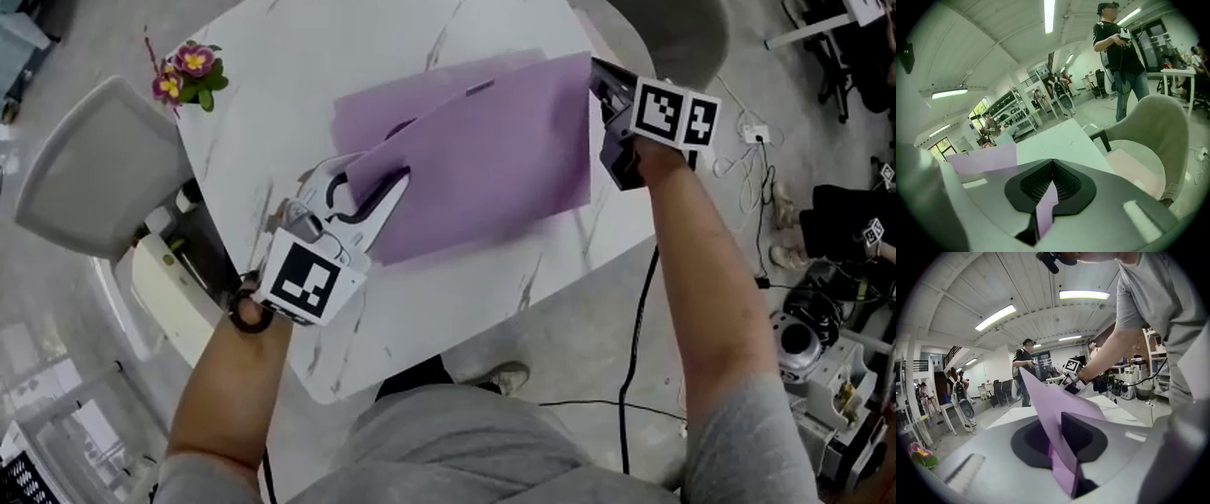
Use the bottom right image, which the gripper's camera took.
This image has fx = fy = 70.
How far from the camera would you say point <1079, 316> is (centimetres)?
Approx. 229.9 cm

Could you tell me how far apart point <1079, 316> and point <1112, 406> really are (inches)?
Approx. 126.7 in

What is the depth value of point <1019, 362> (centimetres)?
Approx. 112.1 cm

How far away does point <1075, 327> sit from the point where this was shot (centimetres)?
Approx. 312.5 cm

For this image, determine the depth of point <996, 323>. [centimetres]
Approx. 170.4 cm

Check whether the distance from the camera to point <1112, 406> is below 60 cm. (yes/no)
Yes

